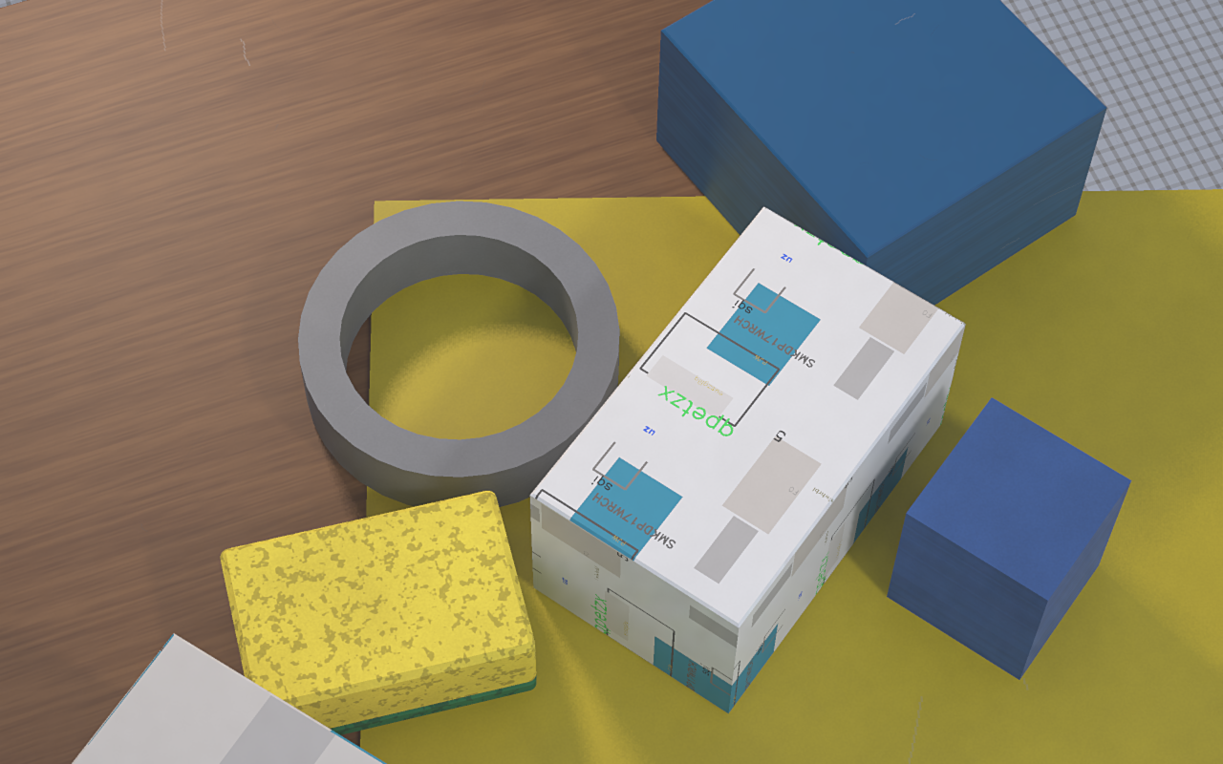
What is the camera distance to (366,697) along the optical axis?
783 mm

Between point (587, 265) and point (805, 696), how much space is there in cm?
15.8

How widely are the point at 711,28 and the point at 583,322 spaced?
0.10 meters

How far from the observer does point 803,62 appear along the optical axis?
0.85m

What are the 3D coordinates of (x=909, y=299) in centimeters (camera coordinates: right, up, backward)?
(9.0, 2.5, -80.6)

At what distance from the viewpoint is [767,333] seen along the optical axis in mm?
800

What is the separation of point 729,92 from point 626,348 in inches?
3.60

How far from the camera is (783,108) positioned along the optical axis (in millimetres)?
842

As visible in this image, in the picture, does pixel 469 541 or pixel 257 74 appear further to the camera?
pixel 257 74

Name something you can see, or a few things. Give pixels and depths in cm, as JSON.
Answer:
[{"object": "box", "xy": [880, 128], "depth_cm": 83.9}, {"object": "sponge", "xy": [384, 614], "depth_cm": 78.8}]

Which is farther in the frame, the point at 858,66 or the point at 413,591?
the point at 858,66

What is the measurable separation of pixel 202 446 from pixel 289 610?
0.09m

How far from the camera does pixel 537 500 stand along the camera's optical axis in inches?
30.42

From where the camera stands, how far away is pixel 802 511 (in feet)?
2.53

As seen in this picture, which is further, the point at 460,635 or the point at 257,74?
the point at 257,74

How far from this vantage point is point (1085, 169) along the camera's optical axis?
873 millimetres

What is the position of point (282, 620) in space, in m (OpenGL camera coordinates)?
(-0.098, -0.071, -0.787)

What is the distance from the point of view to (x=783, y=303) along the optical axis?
0.81 metres
